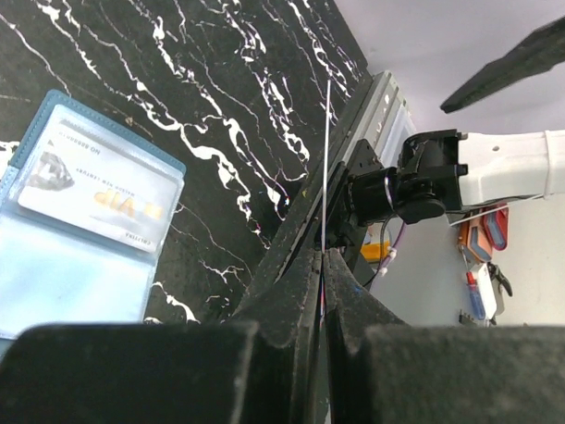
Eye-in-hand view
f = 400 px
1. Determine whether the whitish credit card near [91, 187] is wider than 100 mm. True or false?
False
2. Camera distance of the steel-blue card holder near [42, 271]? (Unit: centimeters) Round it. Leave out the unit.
22
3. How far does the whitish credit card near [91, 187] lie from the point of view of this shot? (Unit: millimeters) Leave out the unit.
248
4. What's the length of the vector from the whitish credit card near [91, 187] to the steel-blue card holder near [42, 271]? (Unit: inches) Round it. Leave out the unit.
2
